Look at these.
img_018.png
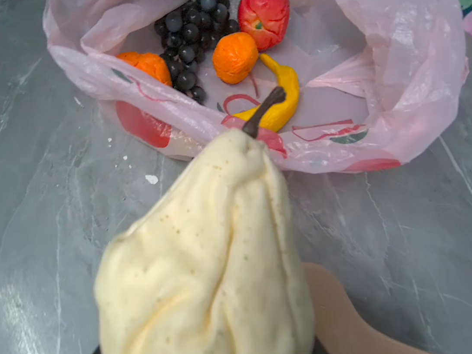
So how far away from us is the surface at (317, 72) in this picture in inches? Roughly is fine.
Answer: About 15 inches.
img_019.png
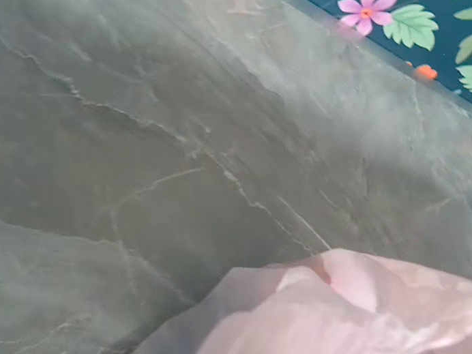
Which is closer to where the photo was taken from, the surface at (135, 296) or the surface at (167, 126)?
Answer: The surface at (135, 296).
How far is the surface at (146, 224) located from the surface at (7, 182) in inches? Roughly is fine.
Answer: About 3 inches.
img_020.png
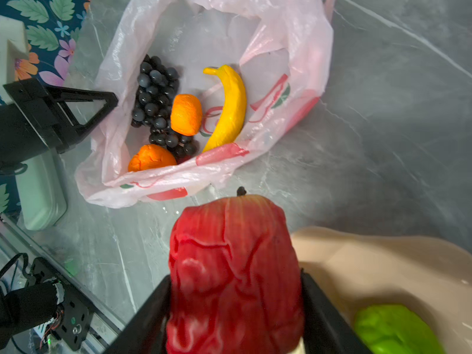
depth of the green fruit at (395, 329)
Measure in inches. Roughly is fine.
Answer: About 6 inches.
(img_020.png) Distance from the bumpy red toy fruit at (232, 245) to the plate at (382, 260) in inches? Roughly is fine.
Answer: About 7 inches.
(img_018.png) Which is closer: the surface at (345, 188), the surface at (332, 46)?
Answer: The surface at (345, 188).
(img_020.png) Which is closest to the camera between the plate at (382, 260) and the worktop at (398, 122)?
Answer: The plate.
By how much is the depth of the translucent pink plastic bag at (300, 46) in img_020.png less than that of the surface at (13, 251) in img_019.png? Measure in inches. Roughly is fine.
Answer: 3 inches.
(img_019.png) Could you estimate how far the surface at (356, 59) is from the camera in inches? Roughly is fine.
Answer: About 18 inches.
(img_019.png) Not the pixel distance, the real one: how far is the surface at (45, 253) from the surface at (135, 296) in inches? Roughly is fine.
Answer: About 2 inches.
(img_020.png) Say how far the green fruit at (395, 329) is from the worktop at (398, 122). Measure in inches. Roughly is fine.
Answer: About 7 inches.
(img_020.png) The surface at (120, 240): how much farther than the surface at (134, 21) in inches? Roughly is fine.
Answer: About 4 inches.
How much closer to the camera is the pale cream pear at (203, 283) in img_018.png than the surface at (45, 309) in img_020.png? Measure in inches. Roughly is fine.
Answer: 11 inches.
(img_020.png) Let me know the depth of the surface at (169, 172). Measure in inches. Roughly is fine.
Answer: About 8 inches.
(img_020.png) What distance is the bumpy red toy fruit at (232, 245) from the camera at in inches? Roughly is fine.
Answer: About 3 inches.
